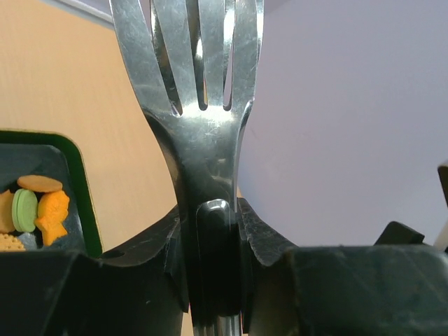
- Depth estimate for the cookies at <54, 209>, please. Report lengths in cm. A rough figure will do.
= 30
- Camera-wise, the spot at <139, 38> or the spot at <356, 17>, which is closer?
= spot at <139, 38>
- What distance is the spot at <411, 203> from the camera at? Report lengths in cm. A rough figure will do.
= 56
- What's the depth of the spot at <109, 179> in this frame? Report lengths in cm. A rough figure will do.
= 40
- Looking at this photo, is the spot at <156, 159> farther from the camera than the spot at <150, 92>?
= Yep.
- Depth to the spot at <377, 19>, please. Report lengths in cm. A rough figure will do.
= 56
